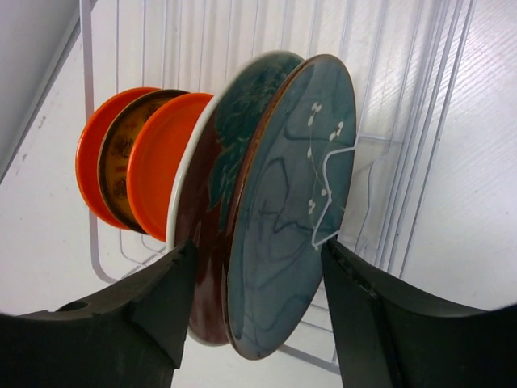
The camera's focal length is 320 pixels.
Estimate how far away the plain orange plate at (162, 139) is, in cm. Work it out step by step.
True span ≈ 11.4 cm
Edge pixels: (139, 223), (181, 95)
Span in the image = √((181 − 139)² + (223 − 95)²) = 135 px
Distance from the camera = focal length × true span / span in the image = 320 × 11.4 / 135 = 27.0 cm
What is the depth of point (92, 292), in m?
0.53
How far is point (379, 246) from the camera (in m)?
0.33
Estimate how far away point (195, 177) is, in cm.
15.1
